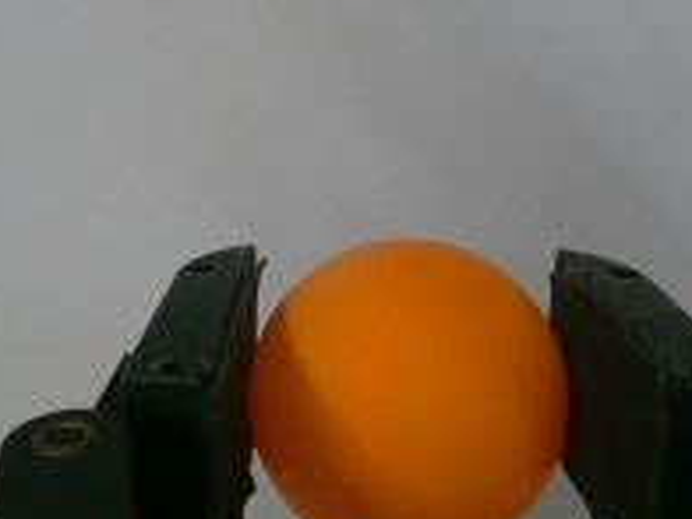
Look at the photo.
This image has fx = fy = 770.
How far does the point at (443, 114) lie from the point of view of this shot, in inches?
Somewhere near 7.4 inches.
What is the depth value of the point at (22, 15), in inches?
About 7.9 inches from the camera.
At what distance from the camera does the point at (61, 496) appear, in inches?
I'd estimate 2.4 inches.
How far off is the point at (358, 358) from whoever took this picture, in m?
The depth is 0.084 meters.
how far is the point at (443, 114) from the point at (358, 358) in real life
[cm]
I get 11.5 centimeters.
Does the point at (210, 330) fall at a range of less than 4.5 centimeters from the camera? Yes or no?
no
